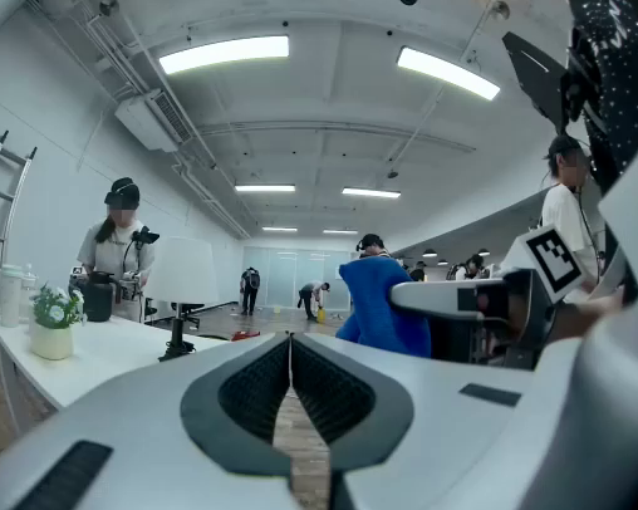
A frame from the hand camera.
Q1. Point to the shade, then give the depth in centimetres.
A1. (183, 271), 40 cm

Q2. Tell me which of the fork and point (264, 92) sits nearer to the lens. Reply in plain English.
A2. I can't spot any fork.

